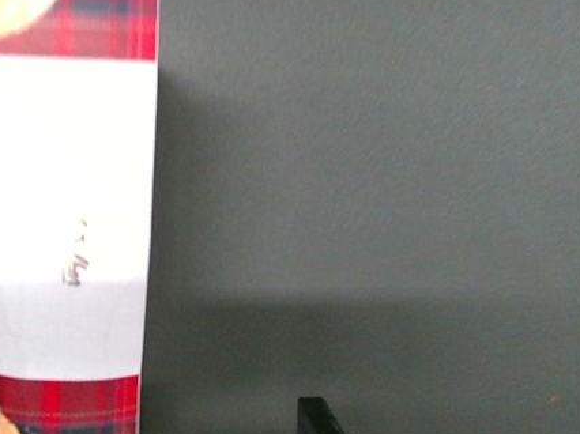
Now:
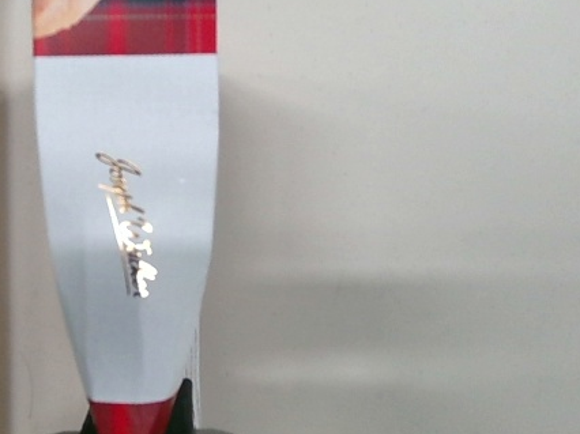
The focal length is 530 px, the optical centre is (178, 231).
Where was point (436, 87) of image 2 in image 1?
out of view
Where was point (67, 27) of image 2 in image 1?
moved
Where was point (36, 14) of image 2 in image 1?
moved
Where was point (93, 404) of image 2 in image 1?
on the gripper
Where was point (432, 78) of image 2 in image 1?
out of view
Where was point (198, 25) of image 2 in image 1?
moved
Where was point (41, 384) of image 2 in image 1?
out of view
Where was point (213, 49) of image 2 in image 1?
moved
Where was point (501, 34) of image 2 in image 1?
out of view
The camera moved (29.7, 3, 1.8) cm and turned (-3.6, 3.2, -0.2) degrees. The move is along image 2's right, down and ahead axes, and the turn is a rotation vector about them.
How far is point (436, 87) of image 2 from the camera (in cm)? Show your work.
In image 1: out of view, so can't triangulate
Depth ≈ 22.1 cm
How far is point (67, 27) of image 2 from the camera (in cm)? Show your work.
In image 1: it moved, so can't triangulate
Depth ≈ 10.9 cm
